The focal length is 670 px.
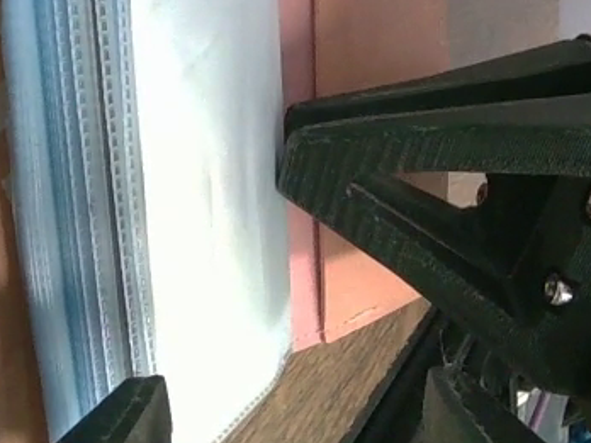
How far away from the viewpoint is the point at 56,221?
0.09 m

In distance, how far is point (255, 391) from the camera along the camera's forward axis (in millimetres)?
144

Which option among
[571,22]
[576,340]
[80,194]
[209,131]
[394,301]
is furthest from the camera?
[571,22]

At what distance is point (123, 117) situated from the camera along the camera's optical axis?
0.313ft

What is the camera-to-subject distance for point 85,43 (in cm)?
8.9

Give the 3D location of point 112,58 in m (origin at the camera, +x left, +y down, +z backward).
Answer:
(0.026, -0.023, -0.092)

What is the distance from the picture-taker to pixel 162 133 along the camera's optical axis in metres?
0.10

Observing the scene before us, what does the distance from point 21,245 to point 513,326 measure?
9.9cm

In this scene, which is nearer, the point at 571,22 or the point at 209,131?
the point at 209,131

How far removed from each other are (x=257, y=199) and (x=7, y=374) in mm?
58

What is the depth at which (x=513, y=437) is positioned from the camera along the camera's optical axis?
7.2cm

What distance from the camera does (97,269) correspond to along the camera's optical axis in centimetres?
9.8

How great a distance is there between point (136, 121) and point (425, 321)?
22.1cm

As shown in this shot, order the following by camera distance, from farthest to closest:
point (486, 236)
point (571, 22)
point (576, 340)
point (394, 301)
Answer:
1. point (571, 22)
2. point (394, 301)
3. point (486, 236)
4. point (576, 340)

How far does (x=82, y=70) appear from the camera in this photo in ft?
0.29

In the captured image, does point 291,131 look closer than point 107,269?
No

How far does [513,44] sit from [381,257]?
32.0 centimetres

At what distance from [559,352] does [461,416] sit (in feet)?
0.23

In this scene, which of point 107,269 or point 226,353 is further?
point 226,353

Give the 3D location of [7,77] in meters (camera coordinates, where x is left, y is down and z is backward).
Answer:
(0.038, -0.019, -0.087)

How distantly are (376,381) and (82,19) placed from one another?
0.617 ft

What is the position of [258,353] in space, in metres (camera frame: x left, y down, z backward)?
(0.008, 0.028, -0.144)

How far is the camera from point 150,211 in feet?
0.34
